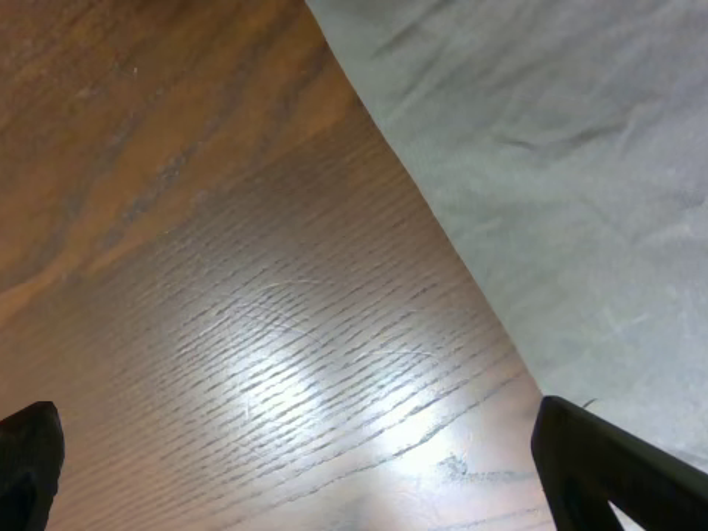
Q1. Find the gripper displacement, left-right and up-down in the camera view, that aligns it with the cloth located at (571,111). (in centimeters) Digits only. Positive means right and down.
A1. +11.2, -4.7

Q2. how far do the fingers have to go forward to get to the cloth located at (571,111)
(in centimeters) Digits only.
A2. 13.0

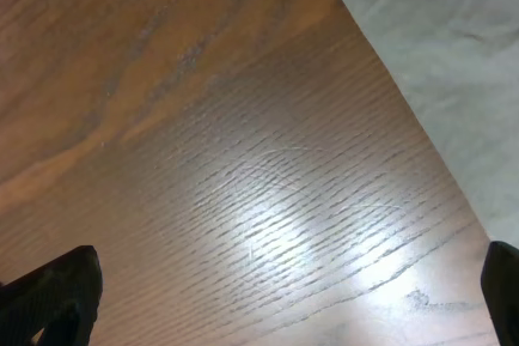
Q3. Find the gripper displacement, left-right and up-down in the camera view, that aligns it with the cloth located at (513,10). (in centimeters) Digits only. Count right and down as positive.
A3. +11.2, -4.7

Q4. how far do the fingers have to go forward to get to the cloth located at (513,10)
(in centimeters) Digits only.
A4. 13.0

